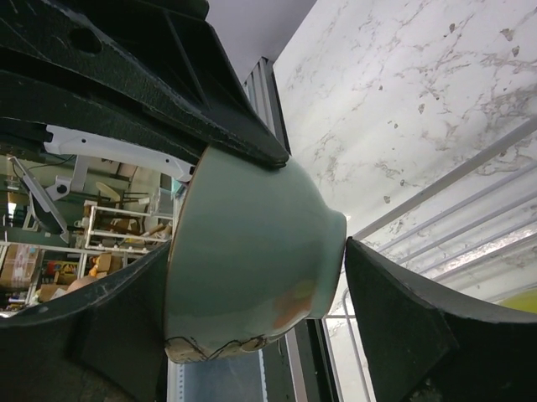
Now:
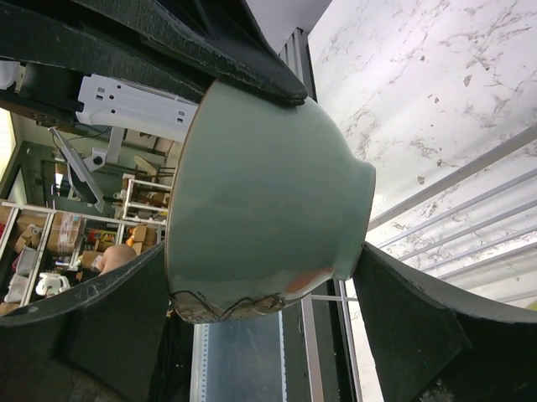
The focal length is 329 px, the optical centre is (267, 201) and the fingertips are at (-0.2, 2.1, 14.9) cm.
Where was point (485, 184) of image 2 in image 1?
[444, 202]
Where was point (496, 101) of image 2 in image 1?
[447, 127]
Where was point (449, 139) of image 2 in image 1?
[409, 161]
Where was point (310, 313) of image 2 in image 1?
[293, 335]
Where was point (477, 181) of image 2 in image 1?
[437, 199]
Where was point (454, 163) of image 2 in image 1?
[415, 183]
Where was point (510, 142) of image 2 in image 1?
[463, 167]
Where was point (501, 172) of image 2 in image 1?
[458, 190]
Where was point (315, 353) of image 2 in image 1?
[300, 372]
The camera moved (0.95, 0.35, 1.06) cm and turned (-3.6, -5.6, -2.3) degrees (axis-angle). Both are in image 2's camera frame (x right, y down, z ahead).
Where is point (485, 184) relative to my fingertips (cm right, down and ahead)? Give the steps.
In image 1: (444, 202)
Lens distortion: small
Corrected for the turn = (444, 202) rotated by (3.6, 5.6, 2.3) degrees = (488, 189)
Shift in y = 189 - 184 = 5 px, too small to triangulate
Depth ≈ 28.1 cm
Right of the camera ≈ 18.9 cm
Down from the camera ≈ -1.5 cm
Offset = (right, down, depth) - fingertips = (18.9, -1.5, 28.1) - (-0.2, 2.1, 14.9) = (19.1, -3.6, 13.2) cm
Between the fingers? no
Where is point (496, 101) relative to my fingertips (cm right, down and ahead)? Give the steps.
In image 1: (447, 127)
Lens distortion: small
Corrected for the turn = (447, 127) rotated by (3.6, 5.6, 2.3) degrees = (498, 108)
Shift in y = 108 - 101 = 7 px, too small to triangulate
Depth ≈ 28.6 cm
Right of the camera ≈ 20.2 cm
Down from the camera ≈ -8.8 cm
Offset = (right, down, depth) - fingertips = (20.2, -8.8, 28.6) - (-0.2, 2.1, 14.9) = (20.4, -10.9, 13.7) cm
Between the fingers? no
